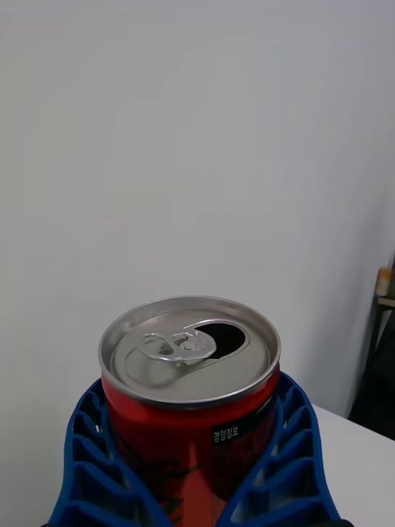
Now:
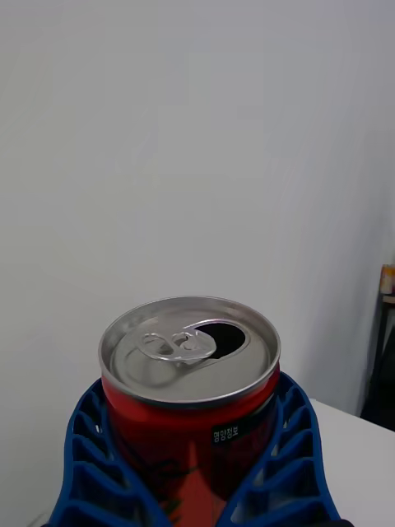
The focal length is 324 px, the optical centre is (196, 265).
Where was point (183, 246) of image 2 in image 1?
[205, 281]
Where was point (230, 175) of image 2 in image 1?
[245, 213]
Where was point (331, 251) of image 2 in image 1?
[331, 264]
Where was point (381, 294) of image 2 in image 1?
[376, 296]
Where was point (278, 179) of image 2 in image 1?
[287, 208]
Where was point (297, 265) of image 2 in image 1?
[300, 282]
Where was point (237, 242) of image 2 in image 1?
[249, 270]
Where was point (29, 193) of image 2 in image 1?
[90, 258]
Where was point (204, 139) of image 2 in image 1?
[226, 186]
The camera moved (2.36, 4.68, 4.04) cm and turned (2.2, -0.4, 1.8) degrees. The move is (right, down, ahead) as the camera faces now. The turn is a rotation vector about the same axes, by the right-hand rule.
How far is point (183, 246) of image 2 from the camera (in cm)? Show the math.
Match in image 1: (205, 281)
Lens distortion: small
With the camera's turn undone = (205, 281) rotated by (-2.2, 0.4, -1.8) degrees = (208, 293)
Parallax in y = 293 - 246 = 47 px
Pixels from centre = 293 - 265 = 28 px
Depth = (focal length * move down - pixels from centre * move ahead) / parallax = (324 * 4.68 - 28 * 4.04) / 47 = (1516.32 - 113.12) / 47 = 1403.2 / 47 = 29.9 cm
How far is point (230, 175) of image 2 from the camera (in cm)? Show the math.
Match in image 1: (245, 213)
Lens distortion: small
With the camera's turn undone = (245, 213) rotated by (-2.2, 0.4, -1.8) degrees = (246, 224)
Parallax in y = 224 - 175 = 49 px
Pixels from centre = 224 - 265 = -41 px
Depth = (focal length * move down - pixels from centre * move ahead) / parallax = (324 * 4.68 - (-41) * 4.04) / 49 = (1516.32 - (-165.64)) / 49 = 1681.96 / 49 = 34.3 cm
